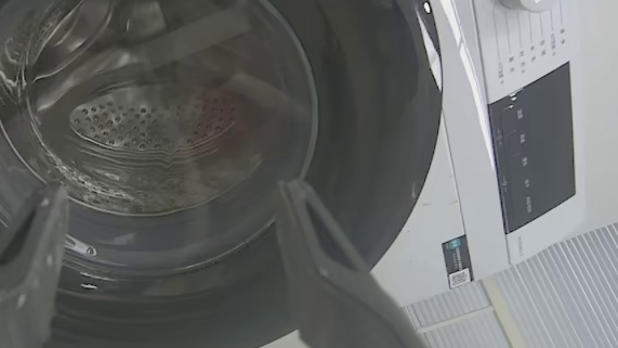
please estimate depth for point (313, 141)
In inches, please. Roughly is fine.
19 inches.
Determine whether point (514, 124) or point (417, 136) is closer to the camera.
Point (417, 136).
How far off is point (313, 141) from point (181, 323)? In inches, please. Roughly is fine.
9 inches.
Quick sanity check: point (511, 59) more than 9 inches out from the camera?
Yes.
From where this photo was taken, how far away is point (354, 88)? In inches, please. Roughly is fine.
17 inches.
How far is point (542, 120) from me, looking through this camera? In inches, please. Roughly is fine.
21 inches.
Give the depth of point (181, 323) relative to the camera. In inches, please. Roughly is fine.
21 inches.
